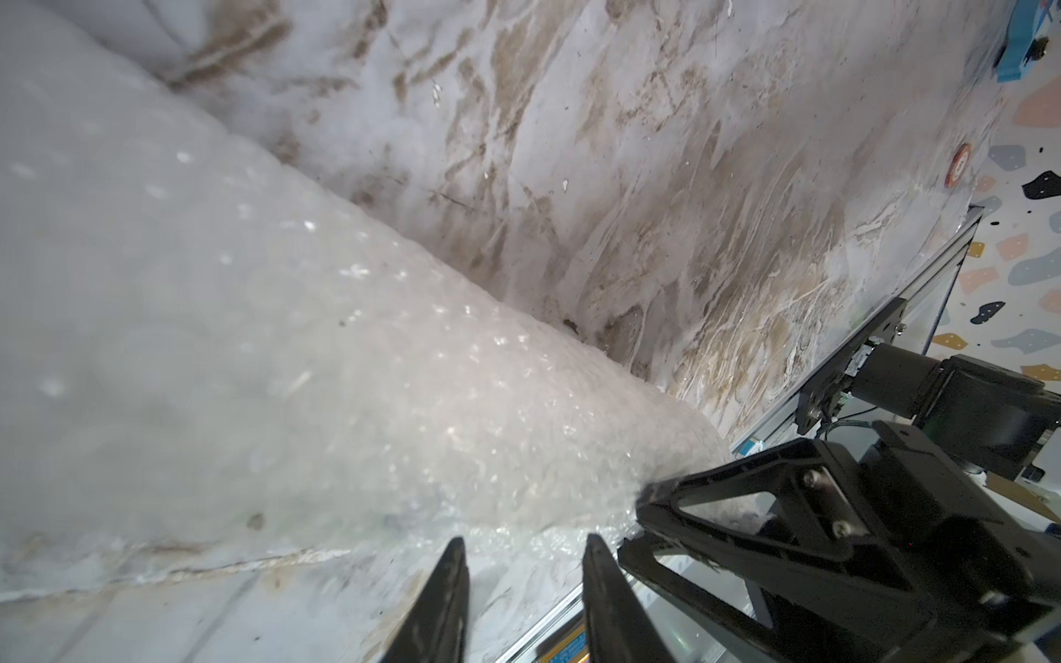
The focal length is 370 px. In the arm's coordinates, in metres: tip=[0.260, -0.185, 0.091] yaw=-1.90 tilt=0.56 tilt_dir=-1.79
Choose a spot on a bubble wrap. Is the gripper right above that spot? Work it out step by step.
Bubble wrap: at (267, 388)
Going straight down, the gripper lands at: (490, 502)
Offset right in the image ≈ -0.045 m
Offset up in the image ≈ 0.046 m
Image right, in the arm's axes = (cos(yaw), sin(yaw)) = (cos(-1.90), sin(-1.90)) = (-0.323, -0.946)
Image up, in the arm's axes = (-sin(yaw), cos(yaw)) = (0.946, -0.323)
Move = offset right × image right + offset up × image up = -0.045 × (-0.323, -0.946) + 0.046 × (0.946, -0.323) = (0.058, 0.028) m
Goal = tip + move = (0.260, -0.185) + (0.058, 0.028) = (0.318, -0.157) m
Length of the move = √(0.058² + 0.028²) = 0.064 m
Lined up (within 0.02 m)? 0.064 ≥ 0.02, so no
